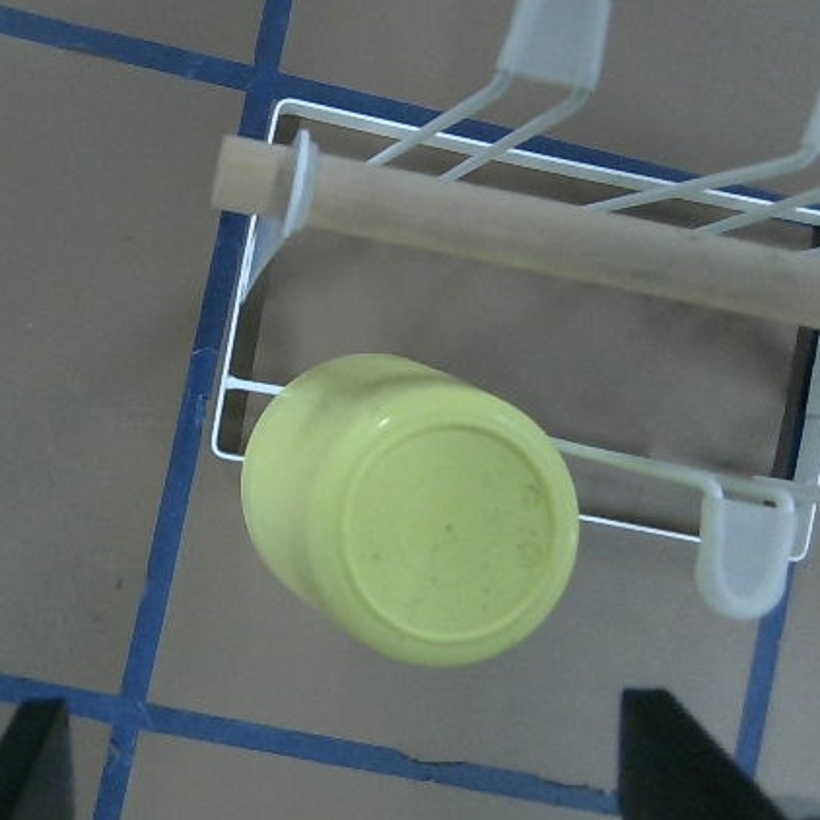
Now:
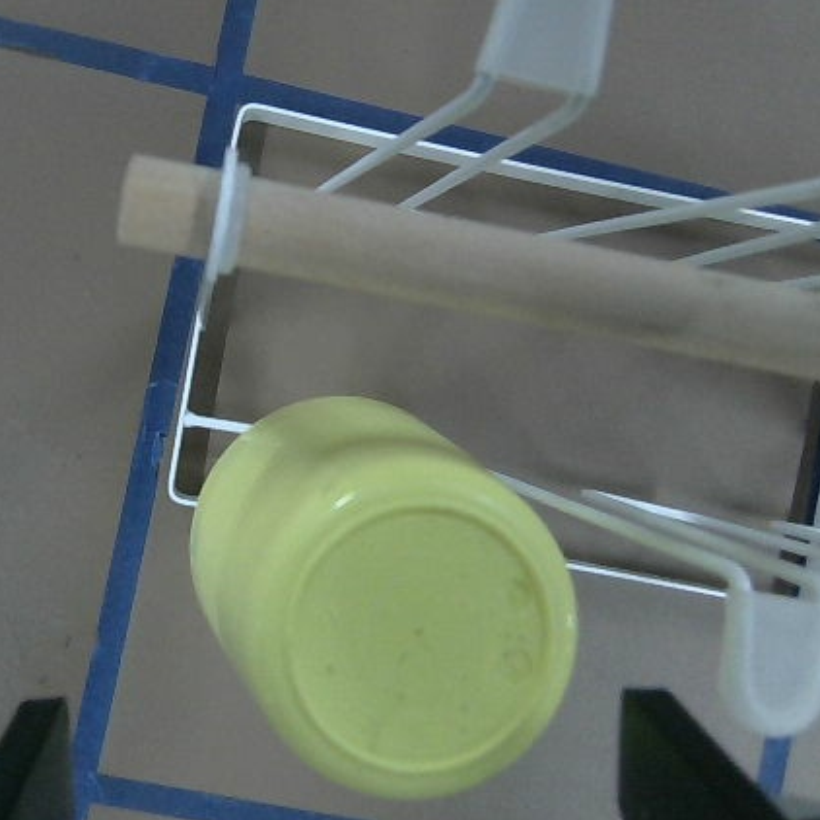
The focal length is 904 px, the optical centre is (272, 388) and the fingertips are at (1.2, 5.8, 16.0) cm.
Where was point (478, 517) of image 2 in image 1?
[499, 433]
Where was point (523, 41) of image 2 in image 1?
[536, 44]
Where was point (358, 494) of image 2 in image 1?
[400, 415]
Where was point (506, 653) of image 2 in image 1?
[520, 545]
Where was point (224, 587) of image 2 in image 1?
[279, 504]
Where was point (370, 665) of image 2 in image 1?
[409, 554]
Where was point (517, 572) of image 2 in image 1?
[530, 479]
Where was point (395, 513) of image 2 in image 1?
[431, 430]
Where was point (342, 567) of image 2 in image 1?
[387, 474]
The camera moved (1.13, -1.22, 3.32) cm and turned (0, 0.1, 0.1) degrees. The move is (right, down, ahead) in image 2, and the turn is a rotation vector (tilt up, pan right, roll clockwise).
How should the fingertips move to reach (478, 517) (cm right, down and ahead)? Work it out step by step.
Same point in image 1: (499, 433)
Lens distortion: small
Without the rotation = (499, 433) rotated by (0, -0.1, -0.1) degrees = (497, 433)
Parallax in y = 433 - 517 = -84 px
Pixels from centre = 433 - 388 = 45 px
Depth = (focal length * move down - pixels from centre * move ahead) / parallax = (904 * (-1.22) - 45 * 3.32) / (-84) = (-1102.88 - 149.4) / (-84) = -1252.28 / (-84) = 14.9 cm
Right of the camera = (x - centre x) * depth / focal length = (478 - 272) * 14.9 / 904 = 3.4 cm
Down from the camera = (y - centre y) * depth / focal length = (517 - 388) * 14.9 / 904 = 2.1 cm
Offset = (right, down, depth) - fingertips = (3.4, 2.1, 14.9) - (1.2, 5.8, 16.0) = (2.2, -3.7, -1.1) cm
Between the fingers? no
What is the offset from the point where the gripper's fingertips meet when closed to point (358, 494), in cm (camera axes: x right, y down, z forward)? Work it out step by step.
Same point in image 1: (400, 415)
Lens distortion: small
Without the rotation = (400, 415) rotated by (0, -0.1, -0.1) degrees = (398, 415)
Parallax in y = 415 - 494 = -79 px
Pixels from centre = 415 - 388 = 27 px
Depth = (focal length * move down - pixels from centre * move ahead) / parallax = (904 * (-1.22) - 27 * 3.32) / (-79) = (-1102.88 - 89.64) / (-79) = -1192.52 / (-79) = 15.1 cm
Right of the camera = (x - centre x) * depth / focal length = (358 - 272) * 15.1 / 904 = 1.4 cm
Down from the camera = (y - centre y) * depth / focal length = (494 - 388) * 15.1 / 904 = 1.8 cm
Offset = (right, down, depth) - fingertips = (1.4, 1.8, 15.1) - (1.2, 5.8, 16.0) = (0.2, -4.0, -0.9) cm
Between the fingers? no
